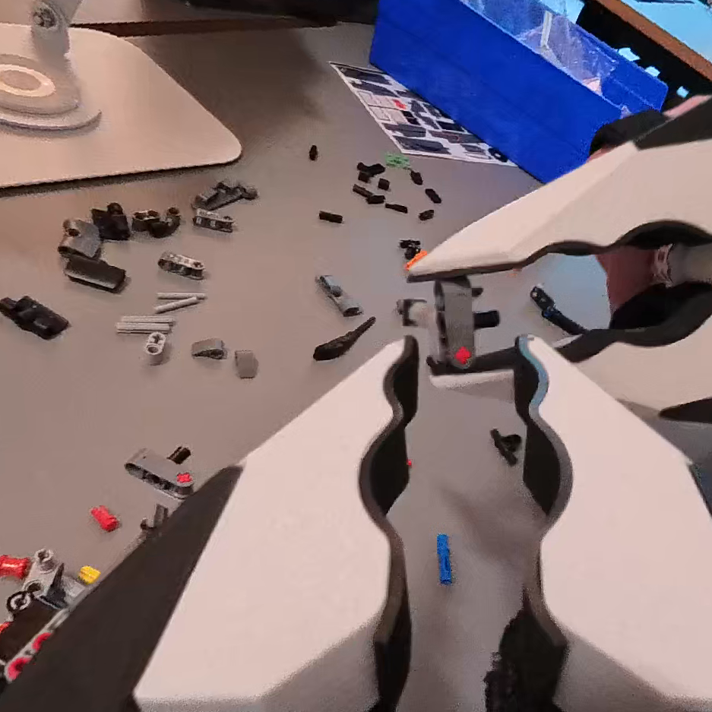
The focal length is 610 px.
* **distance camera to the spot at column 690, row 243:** 6.3 in
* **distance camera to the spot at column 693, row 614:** 2.5 in
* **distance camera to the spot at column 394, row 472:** 4.1 in
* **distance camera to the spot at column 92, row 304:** 13.3 in
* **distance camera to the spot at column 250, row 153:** 19.3 in
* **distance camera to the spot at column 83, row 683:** 2.7 in
